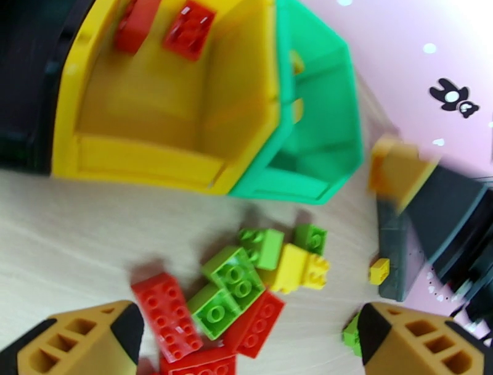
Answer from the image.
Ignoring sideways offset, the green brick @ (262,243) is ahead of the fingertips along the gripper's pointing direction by 10.5 centimeters.
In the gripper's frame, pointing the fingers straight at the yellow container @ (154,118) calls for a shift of 7.2 centimeters left and 5.1 centimeters up.
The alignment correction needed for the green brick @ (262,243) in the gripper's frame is 0.9 centimeters right and 4.6 centimeters down.
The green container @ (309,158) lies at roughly 26.7 centimeters from the camera.
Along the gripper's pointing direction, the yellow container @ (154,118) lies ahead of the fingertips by 12.6 centimeters.
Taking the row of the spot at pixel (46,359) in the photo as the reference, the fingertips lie above it.
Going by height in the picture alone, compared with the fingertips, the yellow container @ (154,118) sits higher.
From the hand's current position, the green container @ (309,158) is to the right.
